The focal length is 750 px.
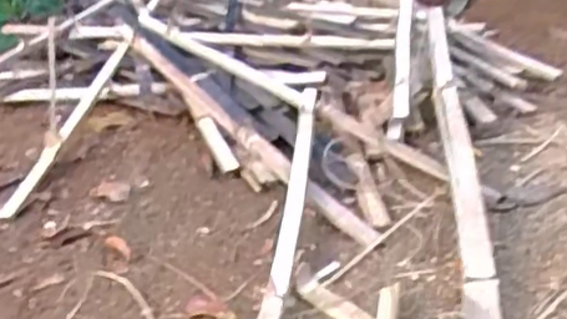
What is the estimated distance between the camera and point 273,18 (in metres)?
1.668

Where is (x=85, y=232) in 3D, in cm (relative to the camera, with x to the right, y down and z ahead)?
(-29.0, 10.9, 112.4)

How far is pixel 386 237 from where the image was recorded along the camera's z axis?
3.306 ft

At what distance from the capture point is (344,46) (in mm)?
1463

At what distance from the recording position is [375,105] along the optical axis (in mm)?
1285

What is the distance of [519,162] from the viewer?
1.155m

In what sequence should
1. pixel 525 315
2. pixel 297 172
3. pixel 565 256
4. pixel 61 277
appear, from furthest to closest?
pixel 297 172 > pixel 61 277 > pixel 565 256 > pixel 525 315

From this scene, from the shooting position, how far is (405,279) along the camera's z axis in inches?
36.66

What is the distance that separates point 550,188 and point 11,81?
1.243 m

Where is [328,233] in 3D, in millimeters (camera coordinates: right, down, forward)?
(64, 104, 1042)

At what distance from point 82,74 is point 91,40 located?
79 mm

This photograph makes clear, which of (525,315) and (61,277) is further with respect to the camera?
(61,277)

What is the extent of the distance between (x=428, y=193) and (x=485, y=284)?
269 mm

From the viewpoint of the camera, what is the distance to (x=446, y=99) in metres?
1.242

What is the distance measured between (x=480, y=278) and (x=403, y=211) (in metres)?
0.231

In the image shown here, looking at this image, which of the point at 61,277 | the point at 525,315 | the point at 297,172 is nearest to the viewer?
the point at 525,315

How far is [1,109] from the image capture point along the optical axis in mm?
1619

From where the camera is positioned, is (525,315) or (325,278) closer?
(525,315)

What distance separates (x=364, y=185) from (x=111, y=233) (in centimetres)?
38.2

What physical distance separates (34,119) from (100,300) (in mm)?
671

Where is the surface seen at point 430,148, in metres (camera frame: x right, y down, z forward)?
(0.251, -0.017, 1.272)

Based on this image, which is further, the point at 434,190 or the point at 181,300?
the point at 434,190

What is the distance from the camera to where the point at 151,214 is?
1.163 metres
